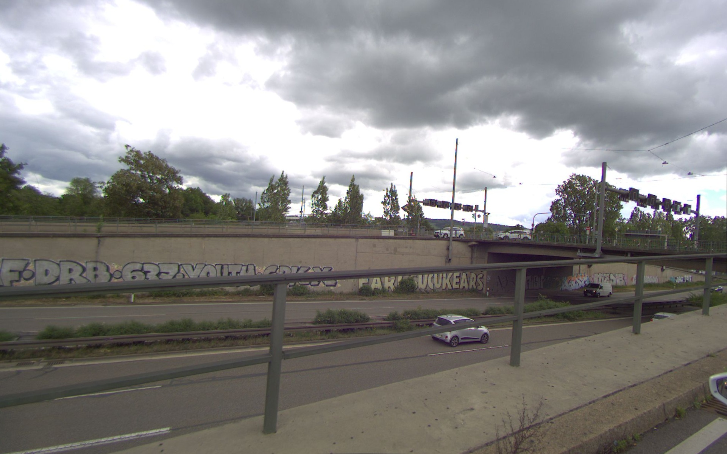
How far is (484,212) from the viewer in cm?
7499

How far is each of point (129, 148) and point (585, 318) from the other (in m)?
44.3

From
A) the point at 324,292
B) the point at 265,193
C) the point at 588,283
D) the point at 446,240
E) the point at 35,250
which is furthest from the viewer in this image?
the point at 588,283

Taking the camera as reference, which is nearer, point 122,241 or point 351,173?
point 122,241

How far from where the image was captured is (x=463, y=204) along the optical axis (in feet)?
236

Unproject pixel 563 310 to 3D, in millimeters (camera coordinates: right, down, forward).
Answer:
(16975, 6690, 31995)

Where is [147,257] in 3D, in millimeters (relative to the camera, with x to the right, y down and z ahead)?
(-17084, 2050, 29113)

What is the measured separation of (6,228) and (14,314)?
1340cm

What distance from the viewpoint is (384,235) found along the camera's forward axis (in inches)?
1609

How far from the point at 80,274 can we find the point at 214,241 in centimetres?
930

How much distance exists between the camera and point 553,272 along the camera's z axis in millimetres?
58046

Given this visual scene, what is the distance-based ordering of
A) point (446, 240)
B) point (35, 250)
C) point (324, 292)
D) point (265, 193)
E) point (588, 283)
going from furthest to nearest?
point (588, 283) → point (265, 193) → point (446, 240) → point (324, 292) → point (35, 250)

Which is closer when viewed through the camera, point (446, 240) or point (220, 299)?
point (220, 299)

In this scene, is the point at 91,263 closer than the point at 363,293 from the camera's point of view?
Yes

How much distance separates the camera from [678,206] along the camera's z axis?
151 feet

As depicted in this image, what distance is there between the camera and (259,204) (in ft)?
168

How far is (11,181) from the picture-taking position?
33088 mm

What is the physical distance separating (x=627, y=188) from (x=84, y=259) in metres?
48.8

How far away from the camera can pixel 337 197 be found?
65395 millimetres

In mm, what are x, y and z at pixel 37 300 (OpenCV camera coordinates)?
(-21029, 4357, 23826)

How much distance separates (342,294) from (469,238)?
63.5 ft

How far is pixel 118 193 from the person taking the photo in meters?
36.0

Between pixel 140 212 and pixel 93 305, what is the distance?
48.3ft
